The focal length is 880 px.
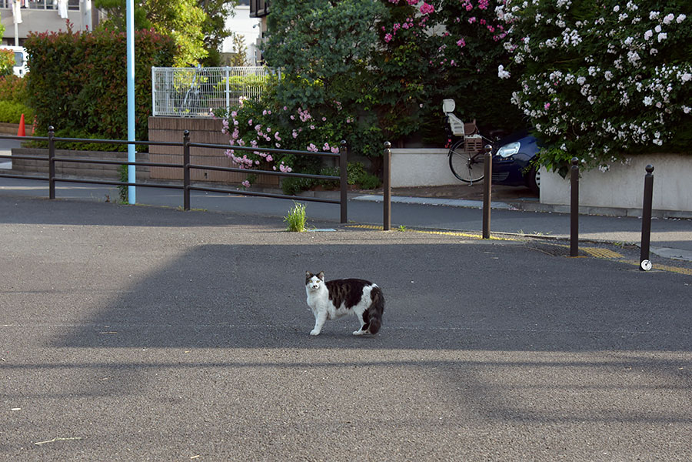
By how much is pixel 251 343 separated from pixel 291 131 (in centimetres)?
1332

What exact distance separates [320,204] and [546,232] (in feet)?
17.5

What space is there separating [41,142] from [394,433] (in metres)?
22.4

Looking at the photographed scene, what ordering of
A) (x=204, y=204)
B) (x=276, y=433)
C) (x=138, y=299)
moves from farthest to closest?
(x=204, y=204) → (x=138, y=299) → (x=276, y=433)

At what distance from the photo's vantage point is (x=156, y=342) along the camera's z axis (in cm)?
623

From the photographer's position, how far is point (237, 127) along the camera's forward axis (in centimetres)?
1958

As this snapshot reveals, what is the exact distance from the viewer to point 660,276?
8891 millimetres

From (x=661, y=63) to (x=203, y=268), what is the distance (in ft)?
27.4

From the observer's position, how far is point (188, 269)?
30.4 ft

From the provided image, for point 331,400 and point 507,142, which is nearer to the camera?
point 331,400

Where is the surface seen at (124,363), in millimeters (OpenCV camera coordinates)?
(-1427, 856, 5676)

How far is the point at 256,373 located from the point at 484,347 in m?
1.66

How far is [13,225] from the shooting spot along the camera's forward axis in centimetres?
1257

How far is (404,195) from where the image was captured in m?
17.9

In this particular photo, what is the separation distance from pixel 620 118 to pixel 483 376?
9.82 meters

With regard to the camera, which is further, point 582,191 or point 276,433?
point 582,191

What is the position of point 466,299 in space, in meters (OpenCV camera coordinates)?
(1.07, 0.61, 7.85)

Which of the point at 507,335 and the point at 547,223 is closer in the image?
the point at 507,335

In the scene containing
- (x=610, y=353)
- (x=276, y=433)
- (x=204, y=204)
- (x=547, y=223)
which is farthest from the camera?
(x=204, y=204)

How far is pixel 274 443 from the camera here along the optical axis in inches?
169

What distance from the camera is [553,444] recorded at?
427cm

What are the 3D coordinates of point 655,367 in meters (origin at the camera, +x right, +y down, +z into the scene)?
(1.97, 0.87, 5.60)

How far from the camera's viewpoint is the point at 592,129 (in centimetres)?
1466
